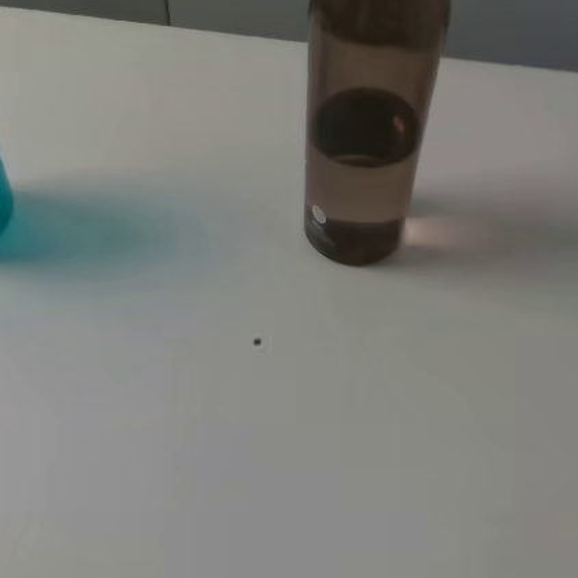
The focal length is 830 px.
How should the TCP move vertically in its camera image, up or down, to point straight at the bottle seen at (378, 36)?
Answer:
up
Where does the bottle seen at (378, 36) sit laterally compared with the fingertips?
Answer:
right: 59 millimeters
